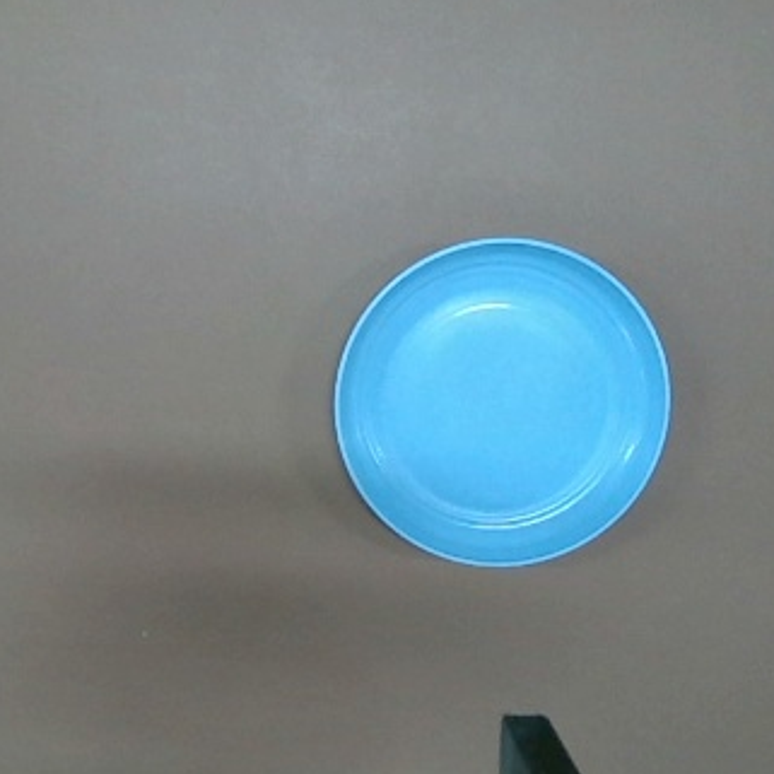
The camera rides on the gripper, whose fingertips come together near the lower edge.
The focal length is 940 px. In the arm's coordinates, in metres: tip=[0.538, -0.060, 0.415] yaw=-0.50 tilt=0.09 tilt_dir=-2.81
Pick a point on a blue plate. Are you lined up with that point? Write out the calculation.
Blue plate: pixel (502, 403)
Spot straight below the gripper: (312, 379)
Offset right in the image ≈ 0.116 m
Offset up in the image ≈ -0.015 m
Image right, in the arm's axes = (cos(yaw), sin(yaw)) = (cos(-0.50), sin(-0.50)) = (0.878, -0.479)
Image up, in the arm's axes = (-sin(yaw), cos(yaw)) = (0.479, 0.878)
Move = offset right × image right + offset up × image up = 0.116 × (0.878, -0.479) + (-0.015) × (0.479, 0.878) = (0.095, -0.069) m
Target = tip + move = (0.538, -0.060) + (0.095, -0.069) = (0.633, -0.129) m
Length of the move = √(0.095² + (-0.069)²) = 0.117 m
Lined up (within 0.02 m)? 0.117 ≥ 0.02, so no
